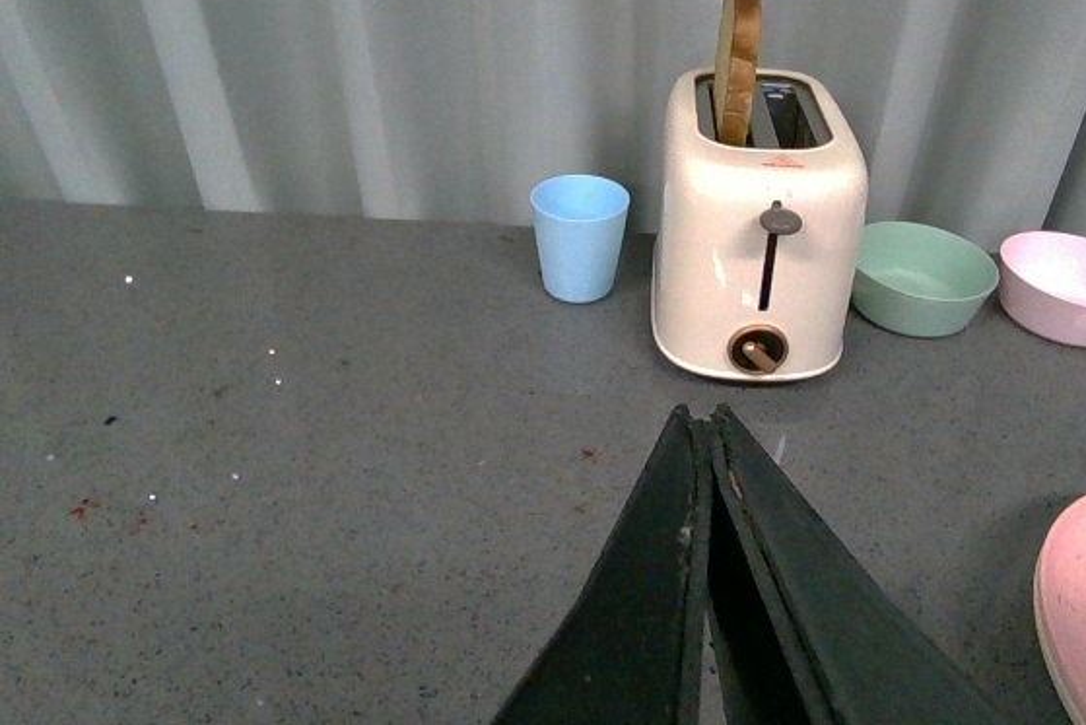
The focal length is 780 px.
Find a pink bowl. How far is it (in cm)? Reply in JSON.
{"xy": [1052, 302], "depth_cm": 60.2}
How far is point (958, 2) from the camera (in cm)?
61.5
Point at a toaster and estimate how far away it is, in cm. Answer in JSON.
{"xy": [762, 220], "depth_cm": 44.6}
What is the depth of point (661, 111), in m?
0.693
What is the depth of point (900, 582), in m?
0.418
